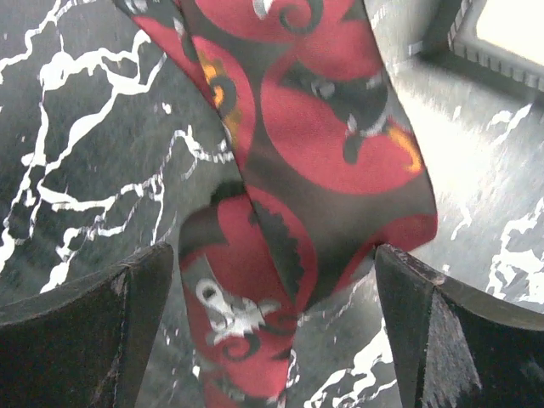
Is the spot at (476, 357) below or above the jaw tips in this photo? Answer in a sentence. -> In the photo, the spot at (476, 357) is below the jaw tips.
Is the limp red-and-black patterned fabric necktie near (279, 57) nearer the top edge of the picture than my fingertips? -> Yes.
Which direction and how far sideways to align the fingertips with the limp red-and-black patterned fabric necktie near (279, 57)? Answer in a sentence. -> My estimate is 0.4 cm right.
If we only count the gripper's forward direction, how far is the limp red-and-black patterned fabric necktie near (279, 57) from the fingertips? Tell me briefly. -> About 5.9 cm, forward only.
